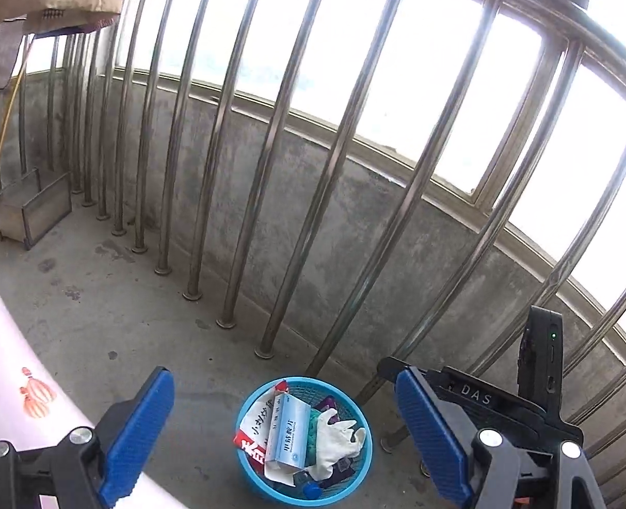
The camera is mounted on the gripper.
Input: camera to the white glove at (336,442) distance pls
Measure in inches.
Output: It's roughly 18.8 in from the lens.
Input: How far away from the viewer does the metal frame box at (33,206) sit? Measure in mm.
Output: Looks like 788 mm.
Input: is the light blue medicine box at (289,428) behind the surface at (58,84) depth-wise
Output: Nope.
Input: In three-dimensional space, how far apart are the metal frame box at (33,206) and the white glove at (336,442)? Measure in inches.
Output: Around 46.6 in.
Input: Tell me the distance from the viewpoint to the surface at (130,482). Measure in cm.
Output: 6.0 cm, roughly.
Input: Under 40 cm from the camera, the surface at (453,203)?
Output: Nope.
